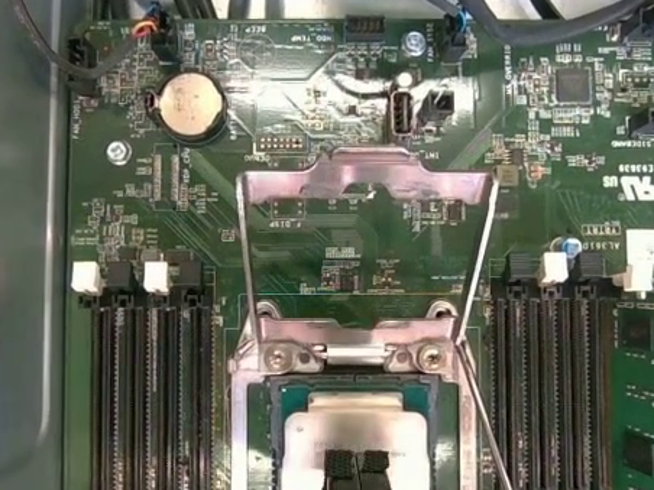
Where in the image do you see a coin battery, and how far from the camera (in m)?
[193,104], 0.177 m

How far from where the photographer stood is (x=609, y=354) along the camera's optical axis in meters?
0.172

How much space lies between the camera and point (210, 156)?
0.183 meters

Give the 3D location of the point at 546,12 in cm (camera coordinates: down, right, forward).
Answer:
(-7.8, 7.3, 19.3)

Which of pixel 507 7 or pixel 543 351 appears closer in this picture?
pixel 543 351

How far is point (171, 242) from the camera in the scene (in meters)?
0.180

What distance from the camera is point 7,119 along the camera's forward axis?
0.152m

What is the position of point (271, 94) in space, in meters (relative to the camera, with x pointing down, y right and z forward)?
(-0.048, -0.018, 0.184)

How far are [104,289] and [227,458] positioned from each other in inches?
2.50

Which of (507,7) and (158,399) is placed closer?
(158,399)

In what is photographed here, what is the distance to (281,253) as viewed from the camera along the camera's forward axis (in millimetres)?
181

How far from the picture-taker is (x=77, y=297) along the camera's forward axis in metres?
0.176

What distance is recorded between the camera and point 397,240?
18.1 cm

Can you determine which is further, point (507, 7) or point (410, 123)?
point (507, 7)

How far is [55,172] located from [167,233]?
1.53 inches

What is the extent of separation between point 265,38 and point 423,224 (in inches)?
3.09

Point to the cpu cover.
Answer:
(363,165)

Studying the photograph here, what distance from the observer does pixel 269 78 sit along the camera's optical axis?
0.606 ft

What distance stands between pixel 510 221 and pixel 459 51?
0.055 meters

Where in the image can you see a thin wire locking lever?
[502, 474]
